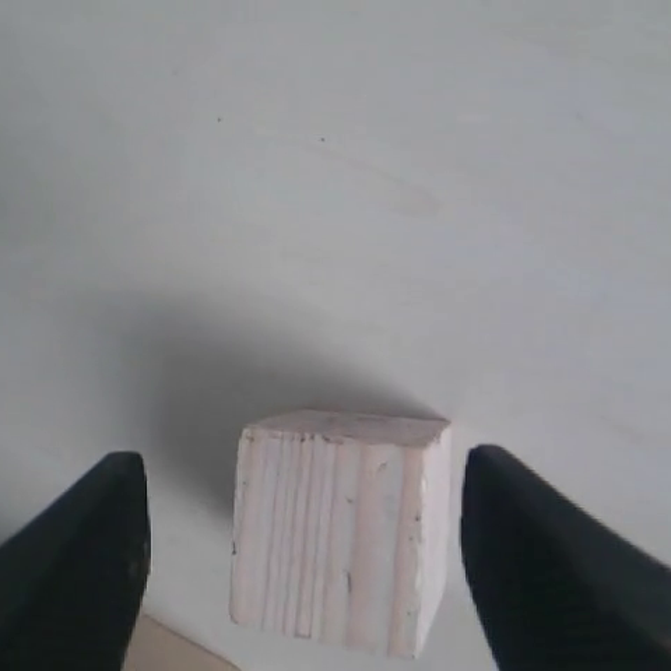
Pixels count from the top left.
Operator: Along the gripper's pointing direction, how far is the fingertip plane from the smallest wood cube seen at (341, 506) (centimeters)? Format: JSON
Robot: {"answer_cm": 4.5}
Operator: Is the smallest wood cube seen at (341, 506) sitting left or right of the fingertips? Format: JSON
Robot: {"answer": "right"}
